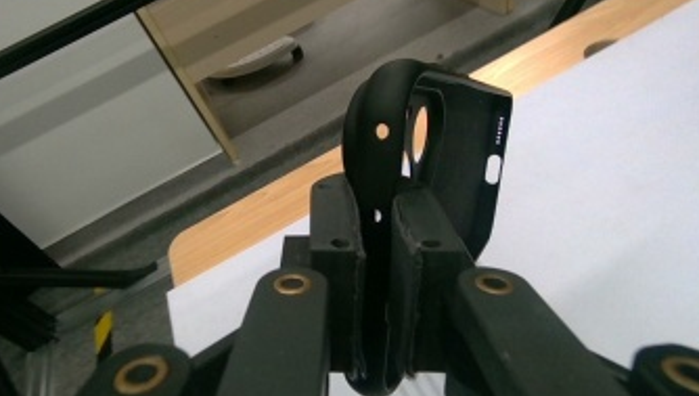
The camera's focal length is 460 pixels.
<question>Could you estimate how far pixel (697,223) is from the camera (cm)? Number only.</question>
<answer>34.8</answer>
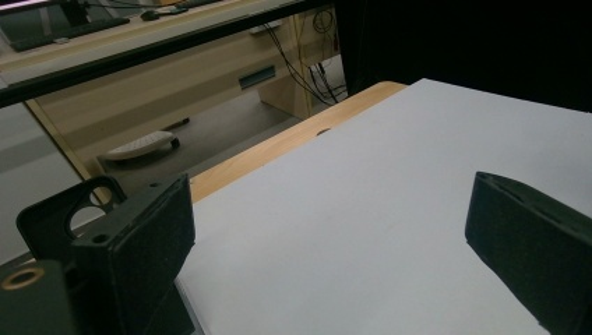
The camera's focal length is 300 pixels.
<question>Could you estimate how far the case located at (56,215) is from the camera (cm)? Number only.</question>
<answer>25.9</answer>
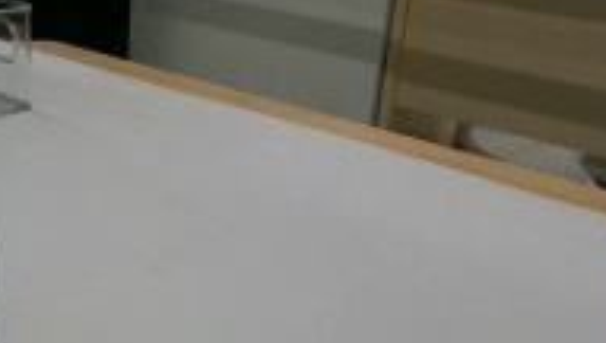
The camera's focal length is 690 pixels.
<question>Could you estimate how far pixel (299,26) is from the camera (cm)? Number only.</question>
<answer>162.7</answer>
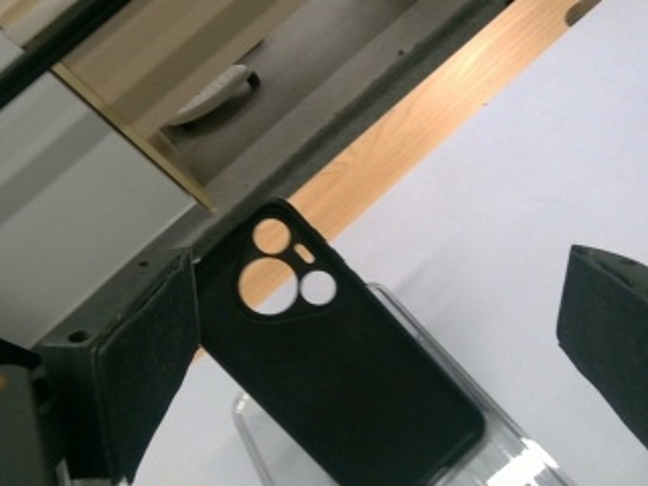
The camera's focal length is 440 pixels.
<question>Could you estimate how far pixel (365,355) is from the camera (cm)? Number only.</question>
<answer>22.3</answer>
